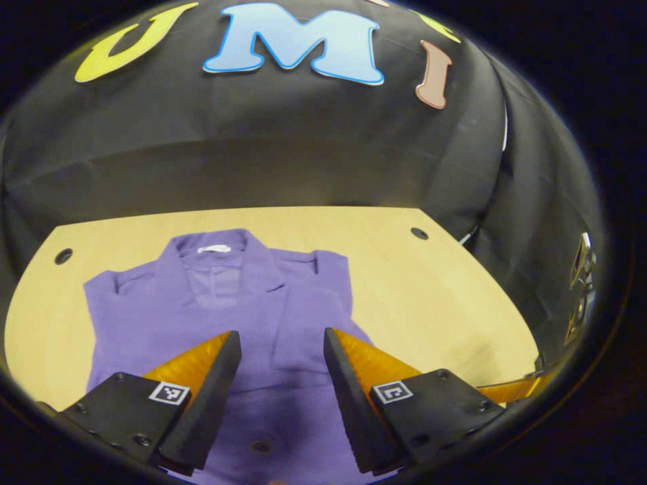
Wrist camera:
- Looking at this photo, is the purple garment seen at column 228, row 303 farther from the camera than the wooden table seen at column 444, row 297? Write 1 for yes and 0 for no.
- 0
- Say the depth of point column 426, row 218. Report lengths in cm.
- About 60.4 cm.
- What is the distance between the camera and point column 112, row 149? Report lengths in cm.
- About 26.6 cm.
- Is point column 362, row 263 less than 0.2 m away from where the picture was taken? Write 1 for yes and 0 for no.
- 0
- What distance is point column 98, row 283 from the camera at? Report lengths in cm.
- About 19.4 cm.
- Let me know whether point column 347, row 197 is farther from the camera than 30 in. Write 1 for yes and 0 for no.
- 0
